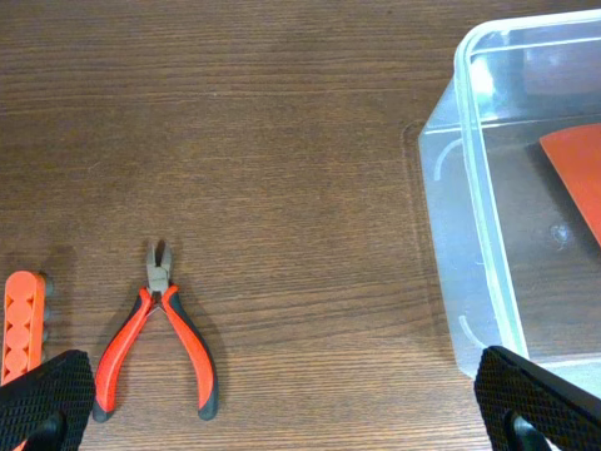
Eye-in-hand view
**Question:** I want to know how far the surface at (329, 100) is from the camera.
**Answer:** It's about 11.4 inches away.

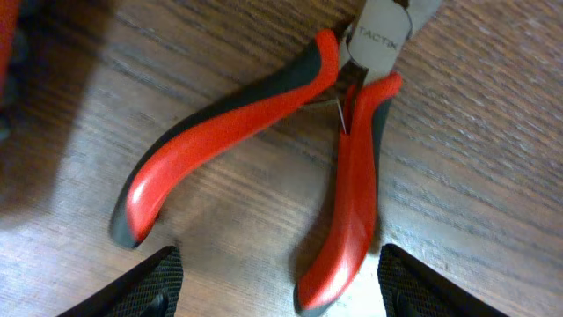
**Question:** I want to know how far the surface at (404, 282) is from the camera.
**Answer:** It's about 3.0 inches away.

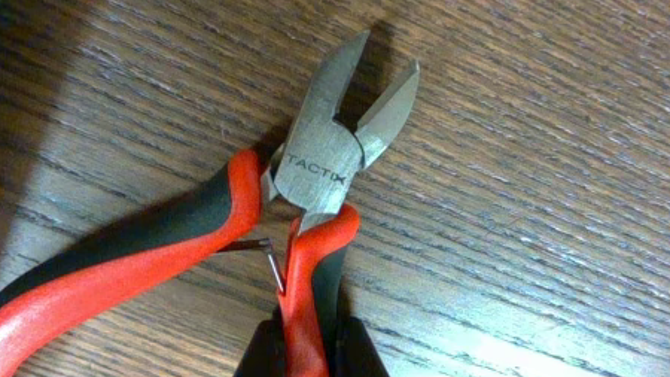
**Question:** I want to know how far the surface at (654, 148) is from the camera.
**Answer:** It's about 3.5 inches away.

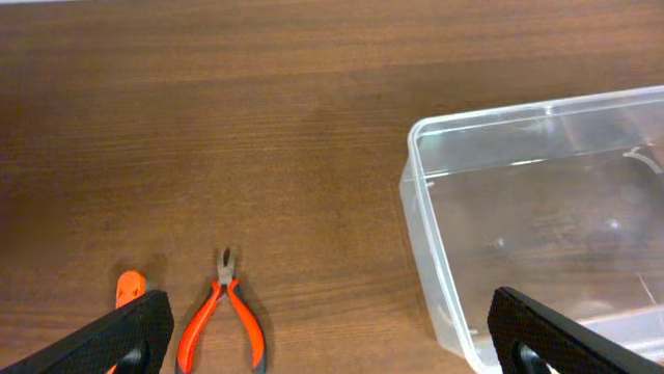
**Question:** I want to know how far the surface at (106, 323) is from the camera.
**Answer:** It's about 2.8 inches away.

